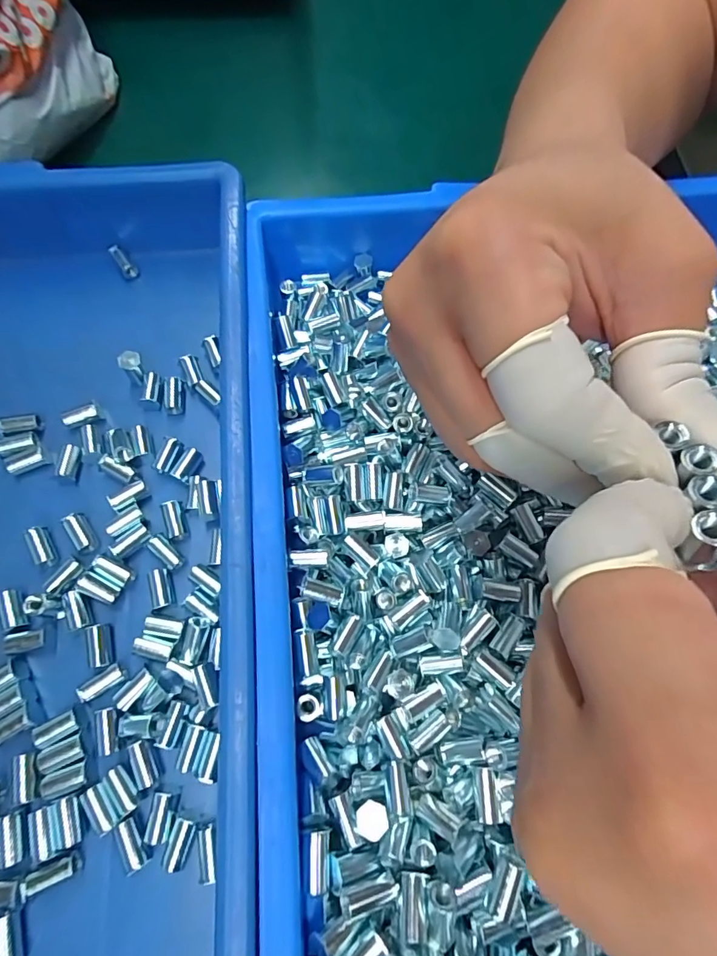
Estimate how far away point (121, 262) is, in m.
0.264
